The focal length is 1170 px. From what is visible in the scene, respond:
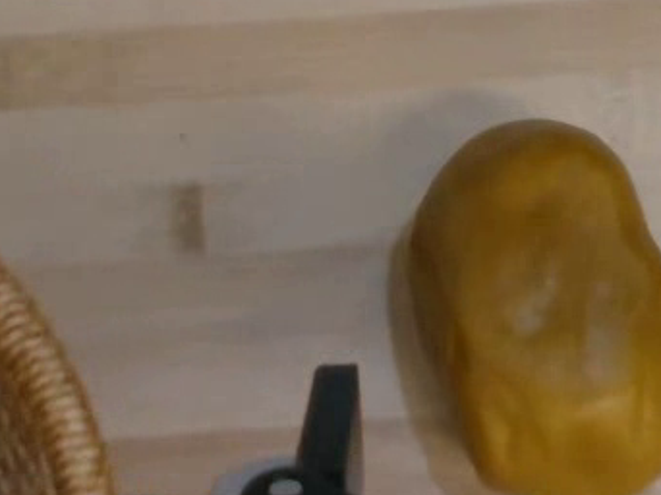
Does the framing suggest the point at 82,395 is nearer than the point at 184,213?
Yes

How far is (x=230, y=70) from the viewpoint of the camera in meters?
0.348

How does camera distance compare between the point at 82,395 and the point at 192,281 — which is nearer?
the point at 82,395

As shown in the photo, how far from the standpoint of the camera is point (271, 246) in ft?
1.079

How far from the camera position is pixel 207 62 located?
0.349 meters

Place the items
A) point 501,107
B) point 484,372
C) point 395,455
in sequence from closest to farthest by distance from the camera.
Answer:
point 484,372, point 395,455, point 501,107

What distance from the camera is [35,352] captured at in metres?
0.242

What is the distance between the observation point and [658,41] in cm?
34.5

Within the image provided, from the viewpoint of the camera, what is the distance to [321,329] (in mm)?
320

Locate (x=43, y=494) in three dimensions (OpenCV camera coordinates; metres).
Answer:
(-0.067, 0.058, 0.285)

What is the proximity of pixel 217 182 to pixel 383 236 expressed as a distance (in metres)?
0.050

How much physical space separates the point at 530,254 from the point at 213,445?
0.102m

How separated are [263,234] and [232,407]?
49 millimetres

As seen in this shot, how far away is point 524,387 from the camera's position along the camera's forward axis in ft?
0.857

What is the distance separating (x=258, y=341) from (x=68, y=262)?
5.8cm

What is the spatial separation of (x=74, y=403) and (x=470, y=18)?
0.581 ft

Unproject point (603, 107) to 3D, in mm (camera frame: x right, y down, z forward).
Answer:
(80, -41, 338)

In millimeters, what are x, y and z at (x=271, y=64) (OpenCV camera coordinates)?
(-18, -55, 348)

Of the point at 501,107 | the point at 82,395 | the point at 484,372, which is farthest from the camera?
the point at 501,107

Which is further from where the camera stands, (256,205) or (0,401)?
(256,205)

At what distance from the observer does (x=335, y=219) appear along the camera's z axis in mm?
331

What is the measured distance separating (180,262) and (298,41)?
0.251ft

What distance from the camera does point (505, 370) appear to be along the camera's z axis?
0.263 metres
